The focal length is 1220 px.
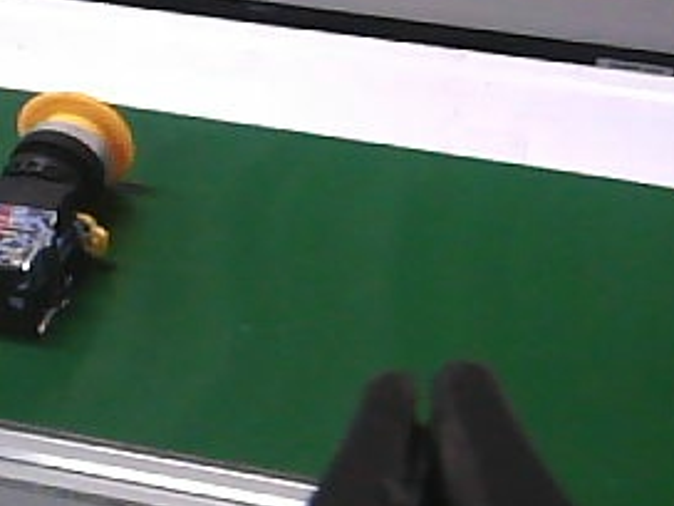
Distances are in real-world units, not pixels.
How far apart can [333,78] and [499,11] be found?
3.62 inches

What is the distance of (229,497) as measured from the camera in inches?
13.26

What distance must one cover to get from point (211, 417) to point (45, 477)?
1.89 inches

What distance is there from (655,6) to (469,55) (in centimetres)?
9.7

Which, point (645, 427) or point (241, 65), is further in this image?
point (241, 65)

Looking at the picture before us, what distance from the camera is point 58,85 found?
1.958 feet

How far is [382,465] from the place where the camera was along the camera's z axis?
0.09 metres

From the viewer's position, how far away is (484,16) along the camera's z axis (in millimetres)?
612

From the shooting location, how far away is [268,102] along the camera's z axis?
23.05 inches

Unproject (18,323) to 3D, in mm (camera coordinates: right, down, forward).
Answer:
(-91, 20, 363)

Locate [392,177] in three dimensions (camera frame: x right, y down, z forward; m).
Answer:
(0.019, -0.026, 0.424)

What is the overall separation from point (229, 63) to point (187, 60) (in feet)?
0.07

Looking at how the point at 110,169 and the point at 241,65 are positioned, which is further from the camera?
the point at 241,65

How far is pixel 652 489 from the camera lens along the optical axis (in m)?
0.32

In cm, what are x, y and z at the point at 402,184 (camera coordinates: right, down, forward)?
(2.3, -2.3, 42.0)

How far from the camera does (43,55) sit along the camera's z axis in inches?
24.23

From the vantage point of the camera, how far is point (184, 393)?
13.80 inches

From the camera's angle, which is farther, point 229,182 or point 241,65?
point 241,65

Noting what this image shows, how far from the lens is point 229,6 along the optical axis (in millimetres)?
648

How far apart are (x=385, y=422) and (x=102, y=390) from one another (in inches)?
10.29

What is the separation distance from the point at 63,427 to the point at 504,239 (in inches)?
5.84

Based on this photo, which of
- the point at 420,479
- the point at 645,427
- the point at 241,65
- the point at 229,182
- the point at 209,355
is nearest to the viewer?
the point at 420,479

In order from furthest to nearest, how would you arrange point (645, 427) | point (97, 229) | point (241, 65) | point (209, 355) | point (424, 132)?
point (241, 65) > point (424, 132) > point (97, 229) > point (209, 355) > point (645, 427)
